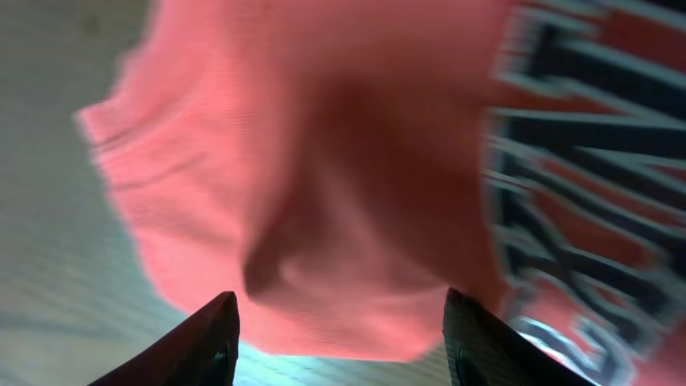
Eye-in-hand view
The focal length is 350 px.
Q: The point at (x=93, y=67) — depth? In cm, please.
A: 13.2 cm
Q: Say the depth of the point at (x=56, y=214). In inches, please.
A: 6.2 in
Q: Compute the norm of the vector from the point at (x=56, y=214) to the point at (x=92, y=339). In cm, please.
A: 7.2 cm
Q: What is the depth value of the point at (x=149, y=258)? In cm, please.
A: 15.6 cm
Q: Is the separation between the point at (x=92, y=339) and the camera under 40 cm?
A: yep
